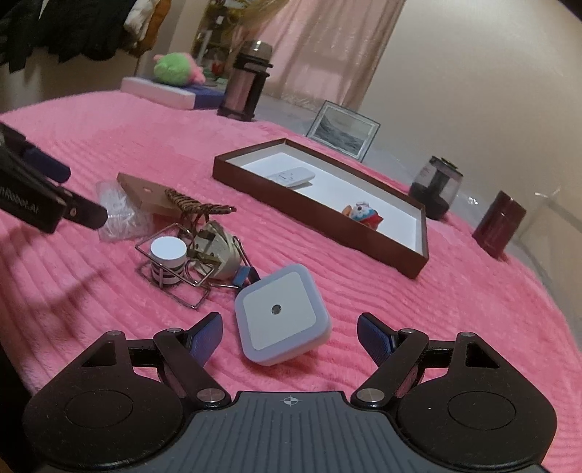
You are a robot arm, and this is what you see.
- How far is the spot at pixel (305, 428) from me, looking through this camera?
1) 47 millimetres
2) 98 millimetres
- 1
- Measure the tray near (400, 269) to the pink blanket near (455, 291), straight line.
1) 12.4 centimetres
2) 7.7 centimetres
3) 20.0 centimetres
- 1
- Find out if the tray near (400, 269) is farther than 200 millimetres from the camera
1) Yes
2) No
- 1
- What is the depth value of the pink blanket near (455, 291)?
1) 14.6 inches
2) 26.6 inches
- 1
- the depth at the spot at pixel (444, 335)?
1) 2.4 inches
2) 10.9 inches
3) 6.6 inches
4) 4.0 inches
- 2
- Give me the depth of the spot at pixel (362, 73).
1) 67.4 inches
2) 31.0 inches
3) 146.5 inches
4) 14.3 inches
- 1
